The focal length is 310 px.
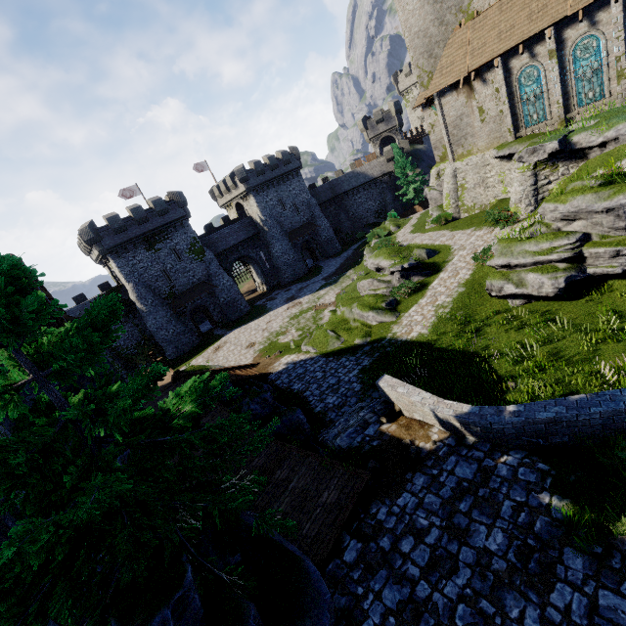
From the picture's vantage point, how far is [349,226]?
55281mm

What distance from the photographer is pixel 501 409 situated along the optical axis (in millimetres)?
7043

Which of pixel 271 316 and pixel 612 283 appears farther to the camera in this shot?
pixel 271 316

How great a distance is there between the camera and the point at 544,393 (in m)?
9.95

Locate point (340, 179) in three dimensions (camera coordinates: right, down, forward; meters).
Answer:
(4.69, -22.47, 52.69)

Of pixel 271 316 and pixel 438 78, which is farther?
pixel 271 316

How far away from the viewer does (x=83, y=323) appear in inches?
177

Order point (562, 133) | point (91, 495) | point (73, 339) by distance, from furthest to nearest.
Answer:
point (562, 133) > point (73, 339) > point (91, 495)

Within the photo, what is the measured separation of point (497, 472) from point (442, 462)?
3.68 ft

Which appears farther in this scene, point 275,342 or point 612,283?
point 275,342

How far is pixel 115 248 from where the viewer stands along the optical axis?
112 ft

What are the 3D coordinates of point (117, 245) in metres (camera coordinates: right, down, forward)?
(-21.33, -7.32, 34.22)

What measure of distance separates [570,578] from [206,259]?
135 ft

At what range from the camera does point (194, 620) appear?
3719 mm

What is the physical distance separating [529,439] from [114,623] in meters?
7.71

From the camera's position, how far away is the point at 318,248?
51.1 meters

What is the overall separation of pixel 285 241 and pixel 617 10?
3655 centimetres

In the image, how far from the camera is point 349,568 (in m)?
6.10

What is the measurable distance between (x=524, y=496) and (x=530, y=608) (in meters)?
1.73

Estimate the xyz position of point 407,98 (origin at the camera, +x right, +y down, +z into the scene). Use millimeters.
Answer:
(19225, -43729, 63750)

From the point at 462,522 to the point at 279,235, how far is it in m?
43.7

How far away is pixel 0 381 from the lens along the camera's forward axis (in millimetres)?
4258

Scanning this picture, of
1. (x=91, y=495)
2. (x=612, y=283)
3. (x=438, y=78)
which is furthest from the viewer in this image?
(x=438, y=78)
